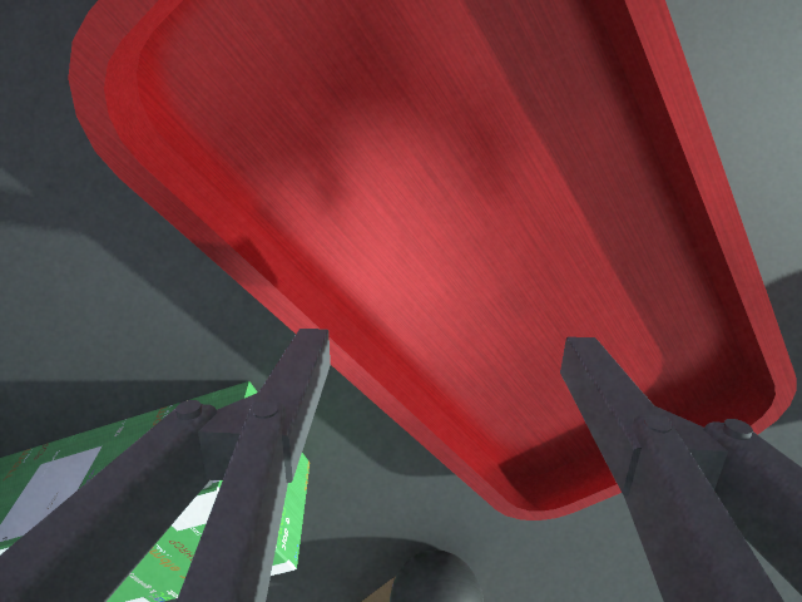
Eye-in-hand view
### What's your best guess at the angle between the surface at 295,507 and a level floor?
90°

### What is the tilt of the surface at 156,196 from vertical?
90°

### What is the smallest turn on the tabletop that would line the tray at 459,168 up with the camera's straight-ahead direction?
32°

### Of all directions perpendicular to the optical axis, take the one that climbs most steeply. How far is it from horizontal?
35°

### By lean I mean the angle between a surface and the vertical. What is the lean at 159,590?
90°

